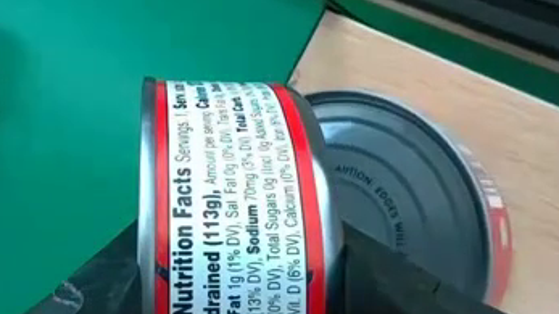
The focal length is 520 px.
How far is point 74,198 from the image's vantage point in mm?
328

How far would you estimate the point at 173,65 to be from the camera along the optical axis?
294 mm

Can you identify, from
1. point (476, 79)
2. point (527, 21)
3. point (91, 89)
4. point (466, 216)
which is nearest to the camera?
point (466, 216)

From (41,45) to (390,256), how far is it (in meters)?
0.352

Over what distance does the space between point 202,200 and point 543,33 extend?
5.87 inches

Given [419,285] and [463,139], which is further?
[463,139]

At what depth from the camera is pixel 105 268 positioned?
0.076 metres

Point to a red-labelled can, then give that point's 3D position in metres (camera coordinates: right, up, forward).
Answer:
[236,223], at (-0.007, -0.010, 0.083)

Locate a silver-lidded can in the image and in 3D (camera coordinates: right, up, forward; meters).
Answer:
(408, 205), at (0.032, -0.012, 0.142)

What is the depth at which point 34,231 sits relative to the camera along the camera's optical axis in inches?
13.71

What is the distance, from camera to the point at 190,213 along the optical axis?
3.23 inches

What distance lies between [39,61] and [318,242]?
13.50 inches

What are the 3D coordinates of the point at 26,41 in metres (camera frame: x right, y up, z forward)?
(-0.193, 0.089, 0.376)

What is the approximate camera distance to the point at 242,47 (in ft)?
0.882

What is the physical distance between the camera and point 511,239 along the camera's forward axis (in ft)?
0.511

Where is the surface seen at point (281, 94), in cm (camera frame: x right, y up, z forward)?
(0.0, 1.3, 10.6)

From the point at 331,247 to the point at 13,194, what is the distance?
344mm

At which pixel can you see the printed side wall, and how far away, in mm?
[236, 269], 80 mm

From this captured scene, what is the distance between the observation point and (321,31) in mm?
195

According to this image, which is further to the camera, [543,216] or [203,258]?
[543,216]
